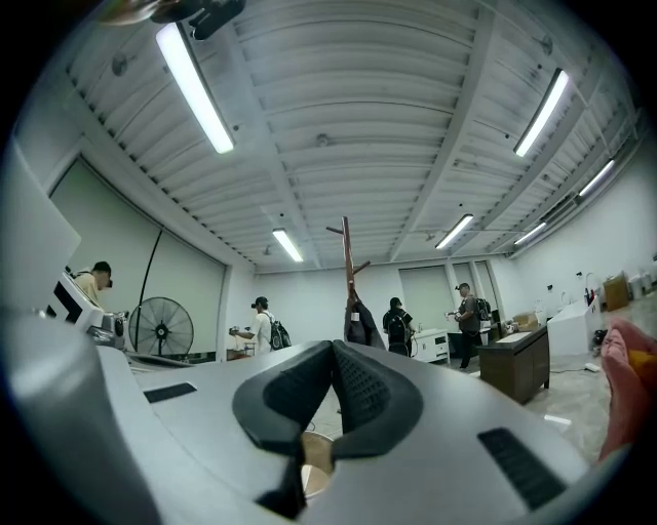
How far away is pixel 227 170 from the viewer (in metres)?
2.048

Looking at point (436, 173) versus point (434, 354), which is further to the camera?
point (434, 354)

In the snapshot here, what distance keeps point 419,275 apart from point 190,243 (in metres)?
7.189

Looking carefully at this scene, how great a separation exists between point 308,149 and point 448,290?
6.236 metres

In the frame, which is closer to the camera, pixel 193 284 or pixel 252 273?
pixel 193 284

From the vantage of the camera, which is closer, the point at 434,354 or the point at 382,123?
the point at 382,123

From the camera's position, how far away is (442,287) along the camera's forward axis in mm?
5003

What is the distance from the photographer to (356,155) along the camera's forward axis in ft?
6.818

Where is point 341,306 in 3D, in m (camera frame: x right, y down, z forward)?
(0.391, 1.519, 5.093)

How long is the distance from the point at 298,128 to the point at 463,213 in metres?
4.235

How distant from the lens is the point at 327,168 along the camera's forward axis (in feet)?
7.471

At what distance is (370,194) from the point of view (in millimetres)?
2828

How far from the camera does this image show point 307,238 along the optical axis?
387.9 centimetres

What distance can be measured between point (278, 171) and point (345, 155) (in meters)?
1.045

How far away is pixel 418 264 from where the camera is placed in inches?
210.33

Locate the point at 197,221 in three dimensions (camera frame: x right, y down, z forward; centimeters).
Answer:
(-318.0, -94.3, 301.5)

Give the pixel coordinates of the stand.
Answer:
[349, 266]

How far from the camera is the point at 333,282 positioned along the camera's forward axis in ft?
17.659
